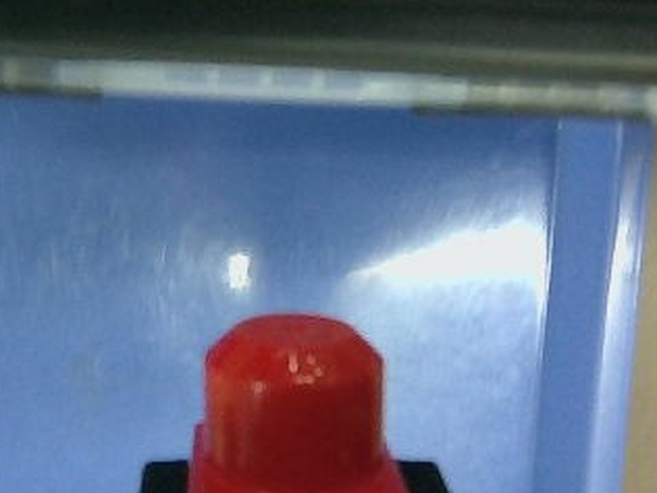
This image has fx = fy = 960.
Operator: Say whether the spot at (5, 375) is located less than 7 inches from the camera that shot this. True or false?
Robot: False.
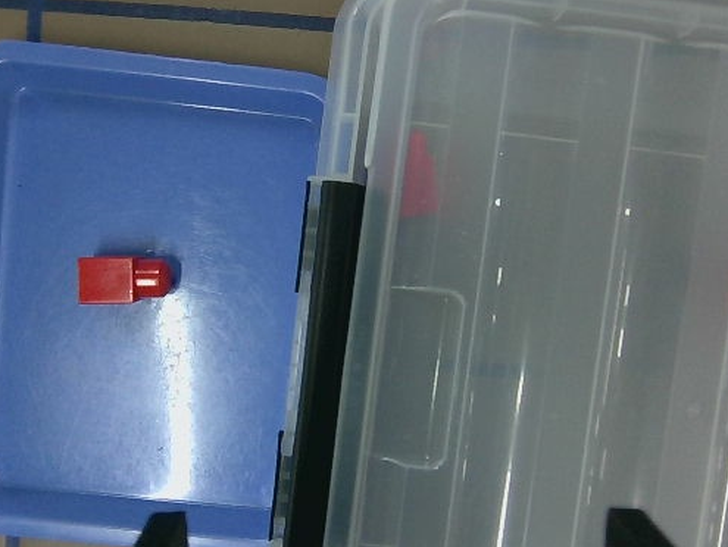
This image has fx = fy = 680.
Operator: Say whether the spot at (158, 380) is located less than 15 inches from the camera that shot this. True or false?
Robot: False.
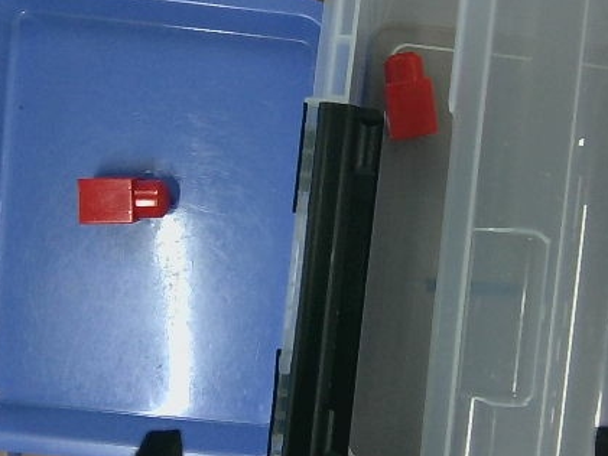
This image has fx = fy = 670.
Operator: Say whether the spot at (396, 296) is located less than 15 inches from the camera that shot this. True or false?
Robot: False.
